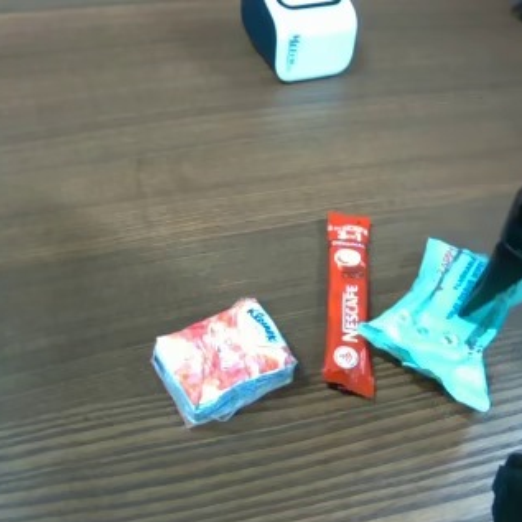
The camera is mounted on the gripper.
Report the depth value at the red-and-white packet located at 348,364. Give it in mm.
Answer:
Approx. 323 mm
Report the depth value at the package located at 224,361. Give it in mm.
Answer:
Approx. 303 mm
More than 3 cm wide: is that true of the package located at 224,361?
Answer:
Yes
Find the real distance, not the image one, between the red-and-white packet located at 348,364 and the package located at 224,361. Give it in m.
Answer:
Approx. 0.077 m
